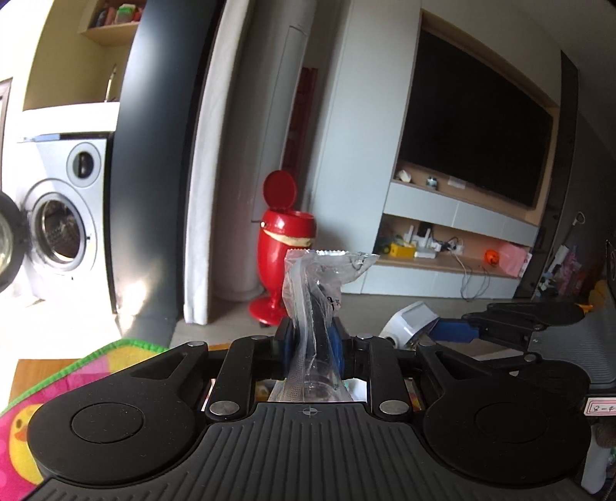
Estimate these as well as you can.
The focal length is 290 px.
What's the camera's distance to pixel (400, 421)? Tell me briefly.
Pixel (400, 421) lies at roughly 2.3 in from the camera.

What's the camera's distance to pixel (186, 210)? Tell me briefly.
Pixel (186, 210) lies at roughly 42.0 in from the camera.

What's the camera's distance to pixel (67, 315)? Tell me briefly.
Pixel (67, 315) lies at roughly 39.9 in from the camera.

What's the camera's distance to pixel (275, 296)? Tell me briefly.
Pixel (275, 296) lies at roughly 53.8 in from the camera.

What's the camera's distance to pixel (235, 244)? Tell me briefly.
Pixel (235, 244) lies at roughly 54.6 in from the camera.

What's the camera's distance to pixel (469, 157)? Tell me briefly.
Pixel (469, 157) lies at roughly 69.1 in from the camera.

